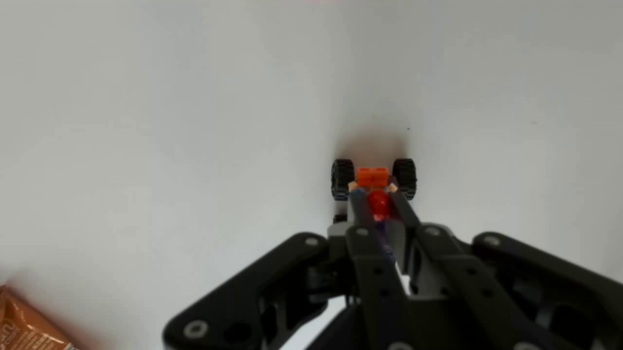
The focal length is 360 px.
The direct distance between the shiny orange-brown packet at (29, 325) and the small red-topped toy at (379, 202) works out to 30.5 centimetres.
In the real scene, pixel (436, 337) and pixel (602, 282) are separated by 5.5 centimetres, point to point.
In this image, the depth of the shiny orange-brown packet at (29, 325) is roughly 28.7 centimetres.
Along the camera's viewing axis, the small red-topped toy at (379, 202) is 16.4 centimetres out.
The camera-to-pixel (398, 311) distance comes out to 8.1 centimetres.
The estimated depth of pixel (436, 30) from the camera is 20.9 centimetres.
